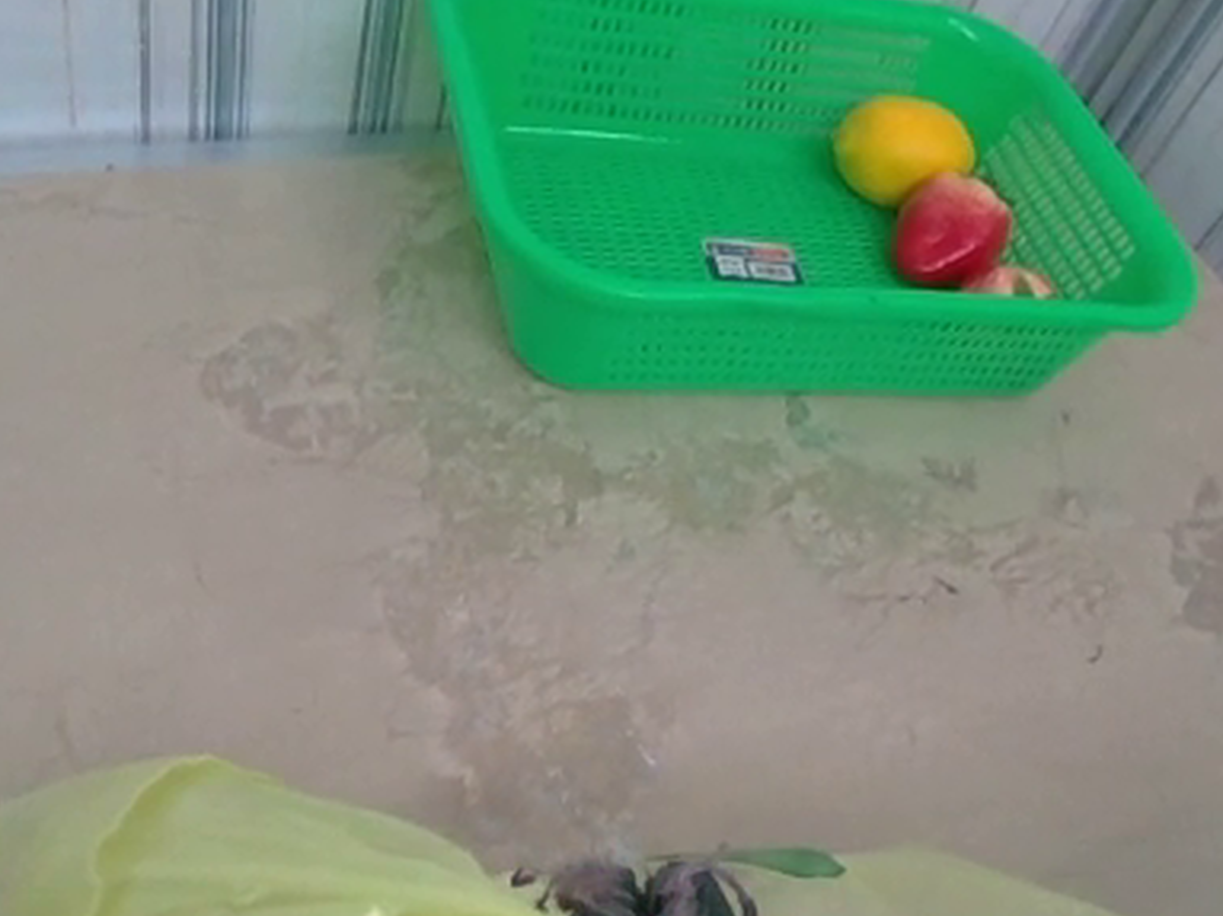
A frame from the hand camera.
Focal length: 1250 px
If the red fruit seen at [949, 234] were nudged toward the picture's centre line, which way would it travel, right or left?
A) right
B) left
Answer: B
A slot cut to match the width of the green basket seen at [646, 106] is used for the yellow lemon seen at [902, 138]. Is the slot too wide or too narrow for it?
A) too wide
B) too narrow
Answer: A
